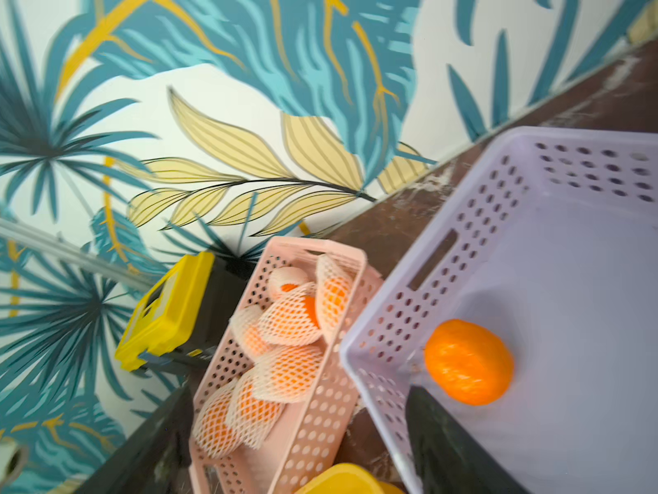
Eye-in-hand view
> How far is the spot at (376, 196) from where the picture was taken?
51.0 centimetres
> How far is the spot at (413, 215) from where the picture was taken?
41.5 centimetres
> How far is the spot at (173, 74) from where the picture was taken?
35.8 centimetres
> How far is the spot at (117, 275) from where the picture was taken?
72.0 centimetres
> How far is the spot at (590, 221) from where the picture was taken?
27.0 centimetres
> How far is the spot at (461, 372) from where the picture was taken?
23.8 centimetres
